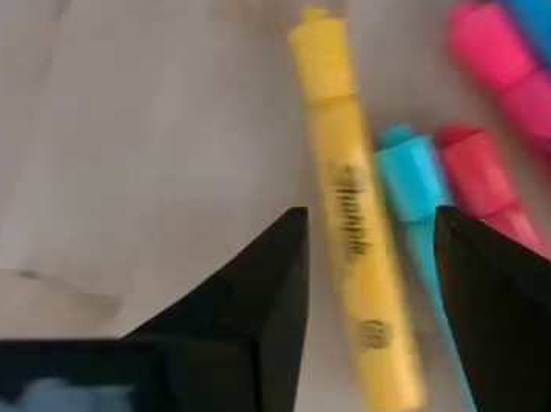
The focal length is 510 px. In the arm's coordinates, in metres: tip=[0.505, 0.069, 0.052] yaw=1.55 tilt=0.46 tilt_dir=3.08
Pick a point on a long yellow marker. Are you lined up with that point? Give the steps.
Long yellow marker: pixel (358, 230)
Where the gripper would land: (367, 226)
Gap right in the picture ≈ -0.002 m
Gap up in the picture ≈ -0.001 m
Picture right, in the arm's axes = (cos(yaw), sin(yaw)) = (cos(1.55), sin(1.55)) = (0.021, 1.000)
Picture up, in the arm's axes = (-sin(yaw), cos(yaw)) = (-1.000, 0.021)
Move = gap right * picture right + gap up * picture up = -0.002 * (0.021, 1.000) + (-0.001) * (-1.000, 0.021) = (0.001, -0.002) m
Goal = tip + move = (0.505, 0.069) + (0.001, -0.002) = (0.506, 0.067) m
Distance to move = sqrt(0.001^2 + (-0.002)^2) = 0.002 m
Lined up (within 0.02 m)? 0.002 < 0.02, so yes
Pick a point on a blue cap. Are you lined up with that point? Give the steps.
Blue cap: pixel (409, 167)
Where the gripper would land: (367, 226)
Gap right in the picture ≈ 0.013 m
Gap up in the picture ≈ 0.017 m
Picture right, in the arm's axes = (cos(yaw), sin(yaw)) = (cos(1.55), sin(1.55)) = (0.021, 1.000)
Picture up, in the arm's axes = (-sin(yaw), cos(yaw)) = (-1.000, 0.021)
Move = gap right * picture right + gap up * picture up = 0.013 * (0.021, 1.000) + 0.017 * (-1.000, 0.021) = (-0.017, 0.013) m
Goal = tip + move = (0.505, 0.069) + (-0.017, 0.013) = (0.488, 0.082) m
Distance to move = sqrt((-0.017)^2 + 0.013^2) = 0.021 m
Lined up (within 0.02 m)? 0.021 >= 0.02, so no
